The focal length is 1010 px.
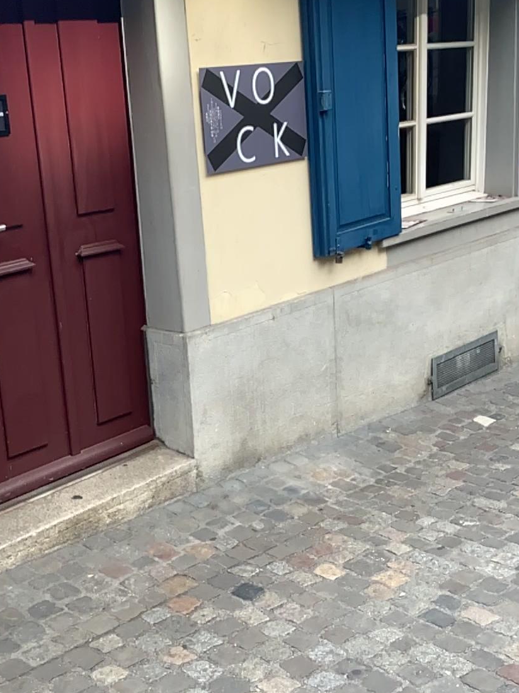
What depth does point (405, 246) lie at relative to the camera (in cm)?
484

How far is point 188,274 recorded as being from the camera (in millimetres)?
3778

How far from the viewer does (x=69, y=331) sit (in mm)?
3680

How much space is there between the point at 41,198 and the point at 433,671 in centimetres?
200

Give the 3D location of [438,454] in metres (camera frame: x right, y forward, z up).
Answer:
(0.77, 4.39, -0.47)

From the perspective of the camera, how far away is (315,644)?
9.39 feet

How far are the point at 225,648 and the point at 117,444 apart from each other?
1.27m

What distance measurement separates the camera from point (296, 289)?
4.26 m

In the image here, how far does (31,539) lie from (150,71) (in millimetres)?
1717

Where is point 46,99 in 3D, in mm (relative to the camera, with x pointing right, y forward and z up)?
(-729, 3434, 842)

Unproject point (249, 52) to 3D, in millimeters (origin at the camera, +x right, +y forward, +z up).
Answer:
(-39, 3872, 1128)

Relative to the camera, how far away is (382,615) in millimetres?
3016

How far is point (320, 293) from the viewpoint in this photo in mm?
4371

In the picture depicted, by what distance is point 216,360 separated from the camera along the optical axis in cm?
392

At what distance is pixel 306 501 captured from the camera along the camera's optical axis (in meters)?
3.85
